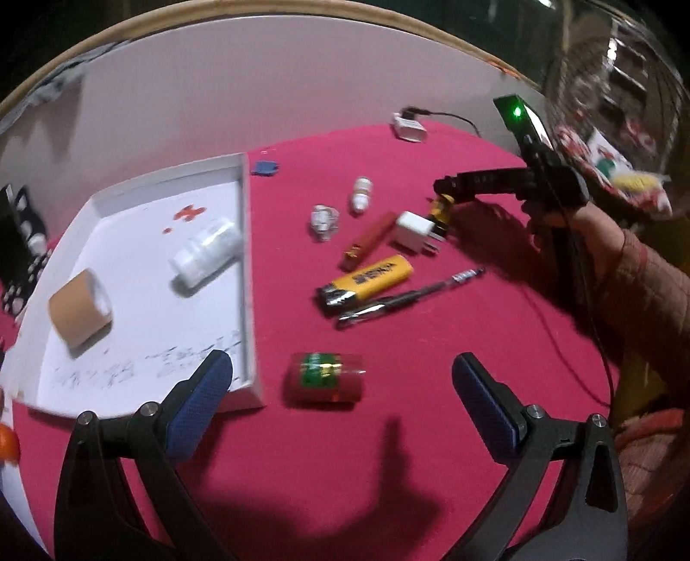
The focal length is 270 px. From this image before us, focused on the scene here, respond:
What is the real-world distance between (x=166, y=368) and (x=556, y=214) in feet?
1.116

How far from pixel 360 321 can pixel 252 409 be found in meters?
0.096

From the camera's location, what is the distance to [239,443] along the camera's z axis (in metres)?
0.127

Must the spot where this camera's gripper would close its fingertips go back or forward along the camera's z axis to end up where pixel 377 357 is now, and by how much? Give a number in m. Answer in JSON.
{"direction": "forward", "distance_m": 0.042}

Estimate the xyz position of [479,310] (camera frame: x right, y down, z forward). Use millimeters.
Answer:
(115, 23, 200)

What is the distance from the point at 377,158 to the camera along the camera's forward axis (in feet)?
1.253

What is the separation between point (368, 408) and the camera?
0.148 m

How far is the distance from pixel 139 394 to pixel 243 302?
0.355ft

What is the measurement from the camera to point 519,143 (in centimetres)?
18.0

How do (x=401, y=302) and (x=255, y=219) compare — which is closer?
(x=401, y=302)

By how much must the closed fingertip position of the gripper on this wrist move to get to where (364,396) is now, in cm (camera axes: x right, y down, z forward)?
(1.5, 3.6, 2.3)

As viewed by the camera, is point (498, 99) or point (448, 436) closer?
point (448, 436)

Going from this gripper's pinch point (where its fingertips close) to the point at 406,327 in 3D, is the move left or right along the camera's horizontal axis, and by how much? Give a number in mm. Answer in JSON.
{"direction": "right", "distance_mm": 48}

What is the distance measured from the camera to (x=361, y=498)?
0.363 feet

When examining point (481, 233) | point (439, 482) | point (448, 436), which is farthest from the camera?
point (481, 233)

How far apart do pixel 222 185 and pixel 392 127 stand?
1.311ft

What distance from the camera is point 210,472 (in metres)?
0.111

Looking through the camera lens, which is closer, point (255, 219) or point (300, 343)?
point (300, 343)

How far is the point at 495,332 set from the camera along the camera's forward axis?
0.610 ft

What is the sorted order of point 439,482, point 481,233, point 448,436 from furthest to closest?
point 481,233
point 448,436
point 439,482

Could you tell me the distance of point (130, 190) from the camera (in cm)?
26.4

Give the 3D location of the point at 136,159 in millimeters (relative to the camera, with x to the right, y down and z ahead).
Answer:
(-307, -184, 277)

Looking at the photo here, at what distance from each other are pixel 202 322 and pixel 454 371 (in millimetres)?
170

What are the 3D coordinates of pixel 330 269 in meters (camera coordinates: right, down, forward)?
(-0.009, -0.012, 0.224)

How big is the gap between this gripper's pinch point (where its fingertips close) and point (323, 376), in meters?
0.019

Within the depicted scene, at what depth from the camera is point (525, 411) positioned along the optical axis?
2.54 inches

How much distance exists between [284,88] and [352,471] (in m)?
0.501
